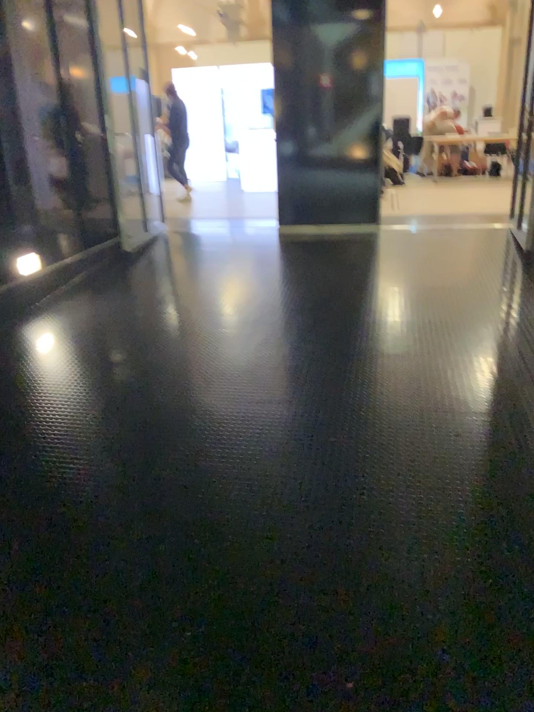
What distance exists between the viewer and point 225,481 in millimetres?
2414

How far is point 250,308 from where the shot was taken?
4234mm

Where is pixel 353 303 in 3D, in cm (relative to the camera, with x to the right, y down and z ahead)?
(61, -36, 422)

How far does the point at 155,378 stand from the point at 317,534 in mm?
1536

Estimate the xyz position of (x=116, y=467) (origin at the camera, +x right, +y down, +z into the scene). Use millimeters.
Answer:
(-651, 488, 2551)

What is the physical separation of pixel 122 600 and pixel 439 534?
3.58 ft

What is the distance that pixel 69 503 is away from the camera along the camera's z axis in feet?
7.66

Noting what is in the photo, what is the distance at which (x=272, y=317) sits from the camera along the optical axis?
406 centimetres

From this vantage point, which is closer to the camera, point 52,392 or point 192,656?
point 192,656

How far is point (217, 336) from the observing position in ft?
12.5

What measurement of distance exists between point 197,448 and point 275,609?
97 cm

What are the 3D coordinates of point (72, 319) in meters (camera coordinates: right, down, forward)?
(-1.42, -0.25, 4.29)

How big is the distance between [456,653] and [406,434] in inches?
44.5

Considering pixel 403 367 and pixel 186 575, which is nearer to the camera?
pixel 186 575

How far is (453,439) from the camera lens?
2596 millimetres

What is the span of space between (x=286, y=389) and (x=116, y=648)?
64.3 inches

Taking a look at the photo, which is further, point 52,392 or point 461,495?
point 52,392

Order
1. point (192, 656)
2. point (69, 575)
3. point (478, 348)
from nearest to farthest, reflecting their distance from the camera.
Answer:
point (192, 656) < point (69, 575) < point (478, 348)

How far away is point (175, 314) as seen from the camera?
4230 millimetres

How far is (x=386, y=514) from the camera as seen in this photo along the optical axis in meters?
2.18

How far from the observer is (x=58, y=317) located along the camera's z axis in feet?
14.4

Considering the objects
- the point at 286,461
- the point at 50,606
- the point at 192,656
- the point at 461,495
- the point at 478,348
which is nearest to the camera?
the point at 192,656

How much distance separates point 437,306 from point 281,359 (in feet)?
4.29
